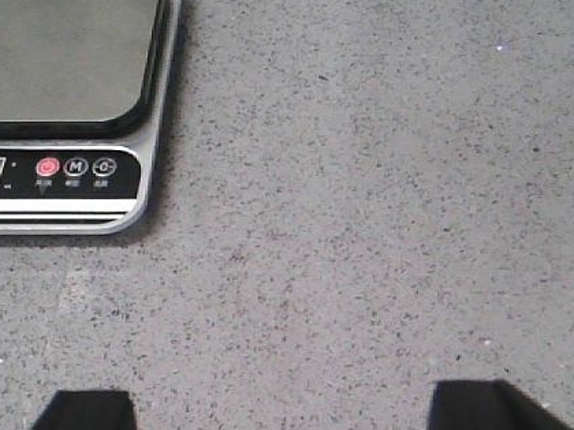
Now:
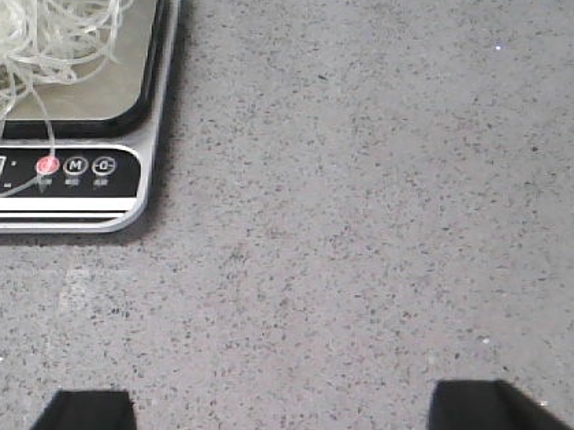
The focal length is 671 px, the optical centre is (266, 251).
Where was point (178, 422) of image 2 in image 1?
[178, 424]
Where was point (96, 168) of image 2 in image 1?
[96, 169]
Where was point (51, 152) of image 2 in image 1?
[51, 153]
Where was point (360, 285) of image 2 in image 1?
[360, 287]
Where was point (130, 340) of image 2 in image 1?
[130, 342]
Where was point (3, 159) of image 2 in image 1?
[3, 160]
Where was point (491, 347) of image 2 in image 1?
[492, 349]
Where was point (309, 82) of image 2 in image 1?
[310, 83]
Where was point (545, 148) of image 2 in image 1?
[547, 148]
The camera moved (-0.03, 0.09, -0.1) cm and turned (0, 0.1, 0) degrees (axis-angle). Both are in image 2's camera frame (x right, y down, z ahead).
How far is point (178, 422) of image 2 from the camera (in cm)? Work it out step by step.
In image 1: (178, 424)
Lens distortion: small
With the camera's turn undone = (178, 424) rotated by (0, -0.1, 0) degrees = (177, 424)
Shift in y = 424 − 422 = 2 px, too small to triangulate
Estimated depth ≈ 28.9 cm
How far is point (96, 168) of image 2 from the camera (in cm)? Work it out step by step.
In image 1: (96, 169)
Lens distortion: small
With the camera's turn undone = (96, 169) rotated by (0, -0.1, 0) degrees = (95, 169)
Shift in x = 95 − 96 = -1 px, too small to triangulate
Estimated depth ≈ 34.2 cm
